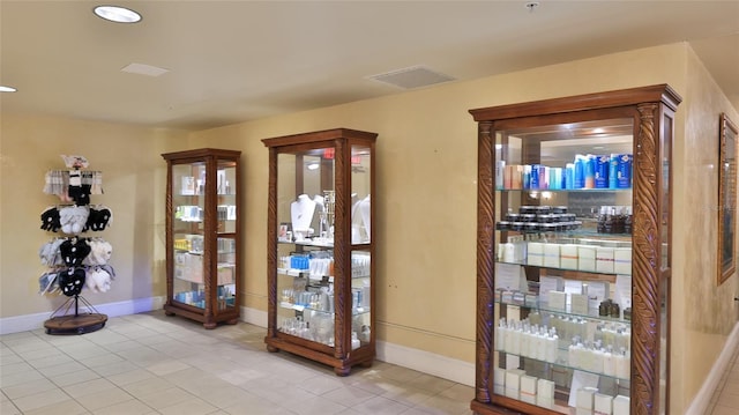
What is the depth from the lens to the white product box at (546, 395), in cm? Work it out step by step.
Edge pixels: (546, 379), (544, 407)
Real span across the view ≈ 18.7 cm
Apparent span = √((546 − 544)² + (407 − 379)²) = 28 px
Focal length ≈ 470 px
Depth = focal length × real span / apparent span = 470 × 18.7 / 28 = 313.9 cm
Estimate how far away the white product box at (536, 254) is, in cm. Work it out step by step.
Edge pixels: (535, 242), (535, 265)
Real span across the view ≈ 16.4 cm
Apparent span = 265 − 242 = 23 px
Depth = focal length × real span / apparent span = 470 × 16.4 / 23 = 335.1 cm
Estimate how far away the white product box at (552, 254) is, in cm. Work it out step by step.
Edge pixels: (551, 243), (551, 267)
Real span across the view ≈ 16.4 cm
Apparent span = 267 − 243 = 24 px
Depth = focal length × real span / apparent span = 470 × 16.4 / 24 = 321.2 cm
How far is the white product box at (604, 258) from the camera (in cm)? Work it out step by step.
Edge pixels: (605, 247), (605, 273)
Real span across the view ≈ 16.5 cm
Apparent span = 273 − 247 = 26 px
Depth = focal length × real span / apparent span = 470 × 16.5 / 26 = 298.3 cm
